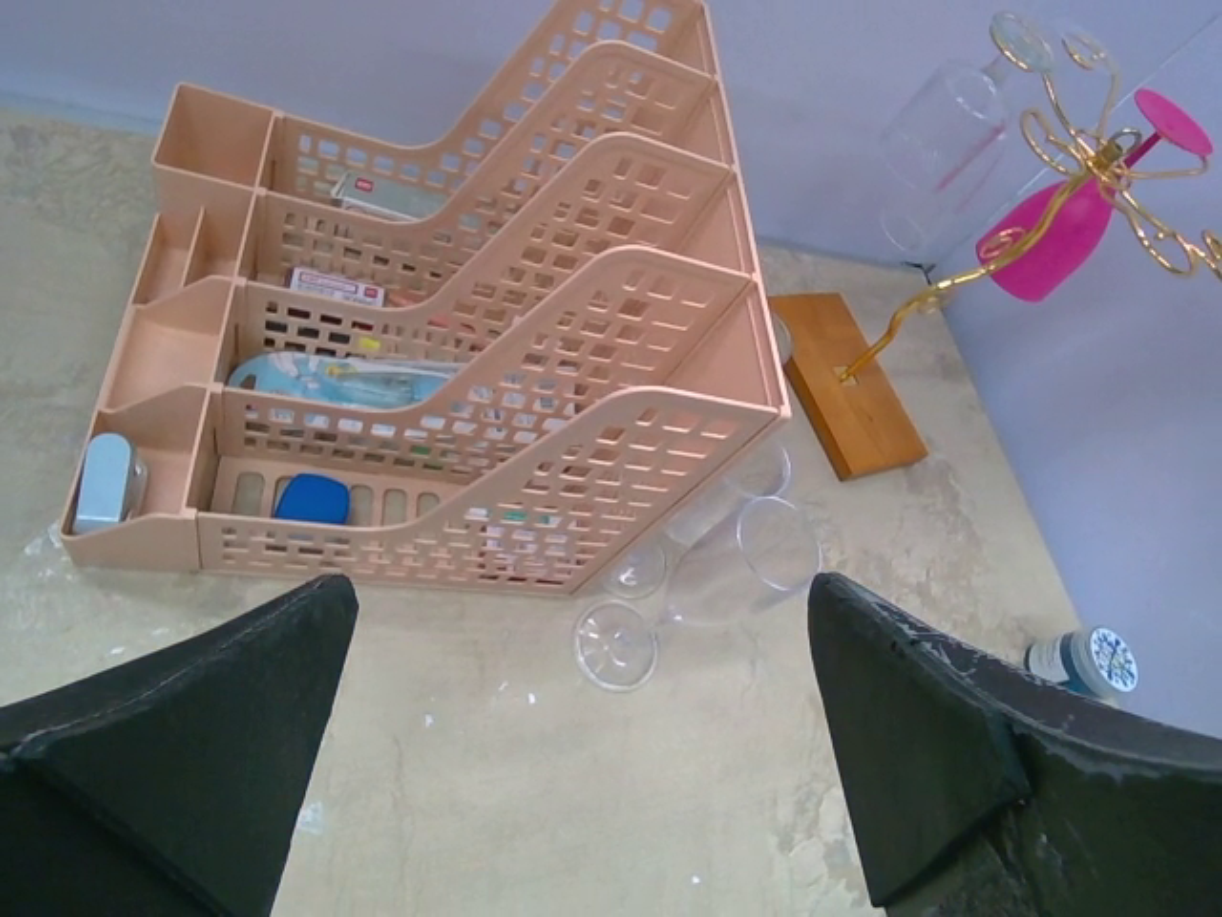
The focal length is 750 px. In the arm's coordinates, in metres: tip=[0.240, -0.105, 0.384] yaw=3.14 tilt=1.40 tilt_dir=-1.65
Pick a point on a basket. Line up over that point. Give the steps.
Basket: pixel (613, 363)
Going straight down, the gripper lands at: (354, 806)
Error right in the picture ≈ 0.087 m
Error up in the picture ≈ 0.221 m
Picture right, in the arm's axes = (cos(yaw), sin(yaw)) = (cos(3.14), sin(3.14)) = (-1.000, 0.002)
Picture up, in the arm's axes = (-sin(yaw), cos(yaw)) = (-0.002, -1.000)
Move = error right · picture right + error up · picture up = 0.087 · (-1.000, 0.002) + 0.221 · (-0.002, -1.000) = (-0.087, -0.221) m
New position = tip + move = (0.240, -0.105) + (-0.087, -0.221) = (0.153, -0.326) m
Distance to move = √((-0.087)² + (-0.221)²) = 0.238 m
Lined up before the move (within 0.02 m)? 0.238 ≥ 0.02, so no
